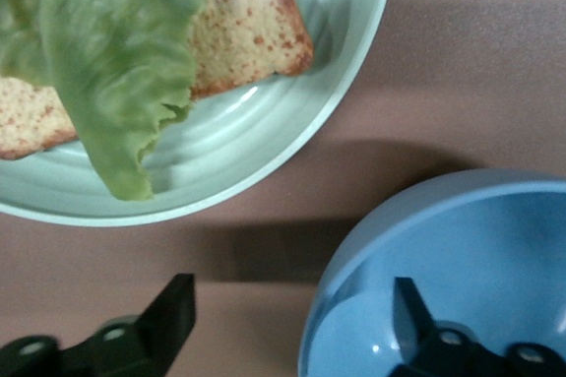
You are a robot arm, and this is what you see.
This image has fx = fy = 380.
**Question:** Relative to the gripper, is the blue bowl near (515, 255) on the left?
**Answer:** no

